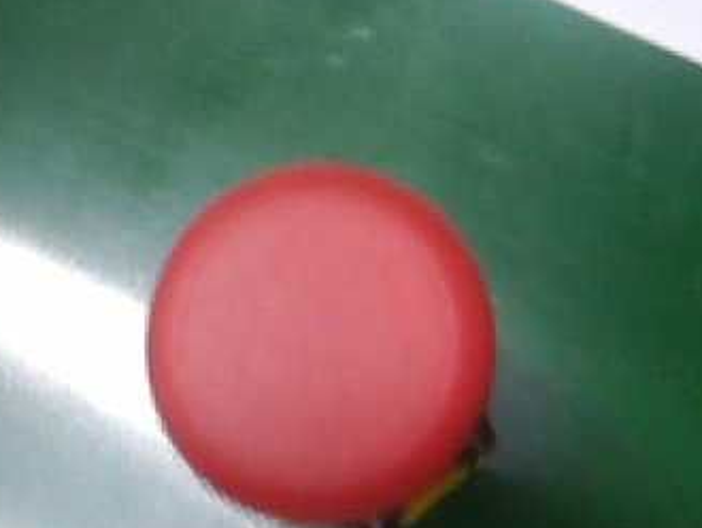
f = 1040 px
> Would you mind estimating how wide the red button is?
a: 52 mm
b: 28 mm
b
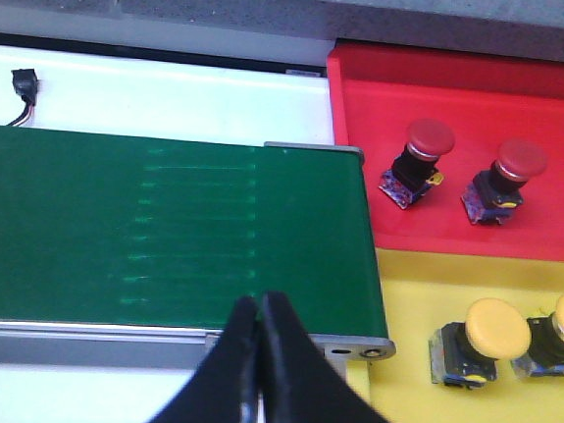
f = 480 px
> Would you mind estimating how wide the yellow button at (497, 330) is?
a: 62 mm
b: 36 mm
b
